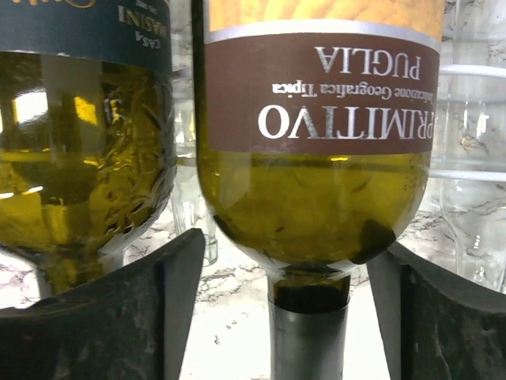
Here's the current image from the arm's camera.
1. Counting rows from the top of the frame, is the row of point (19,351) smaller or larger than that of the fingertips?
larger
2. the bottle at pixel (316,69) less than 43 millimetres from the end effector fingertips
no
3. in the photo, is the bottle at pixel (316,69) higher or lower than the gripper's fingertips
higher
